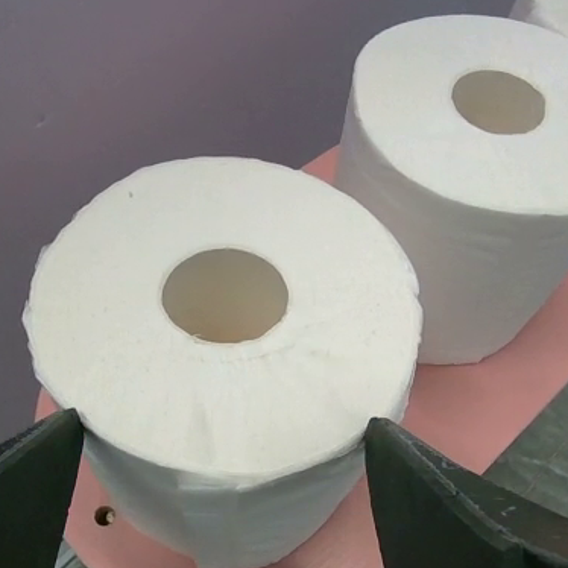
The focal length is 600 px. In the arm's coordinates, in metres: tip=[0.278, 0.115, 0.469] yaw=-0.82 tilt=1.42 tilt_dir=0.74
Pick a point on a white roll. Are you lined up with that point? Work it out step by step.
White roll: pixel (495, 142)
Where the gripper would land if lowered vertically: (221, 428)
Error right in the picture: about 0.093 m
Error up in the picture: about 0.110 m
Picture right, in the arm's axes = (cos(yaw), sin(yaw)) = (cos(-0.82), sin(-0.82)) = (0.682, -0.731)
Picture up, in the arm's axes = (-sin(yaw), cos(yaw)) = (0.731, 0.682)
Move = error right * picture right + error up * picture up = 0.093 * (0.682, -0.731) + 0.110 * (0.731, 0.682) = (0.144, 0.007) m
Goal = tip + move = (0.278, 0.115) + (0.144, 0.007) = (0.422, 0.122) m
Length of the move = sqrt(0.144^2 + 0.007^2) = 0.144 m
Lined up (within 0.02 m)? 0.144 >= 0.02, so no
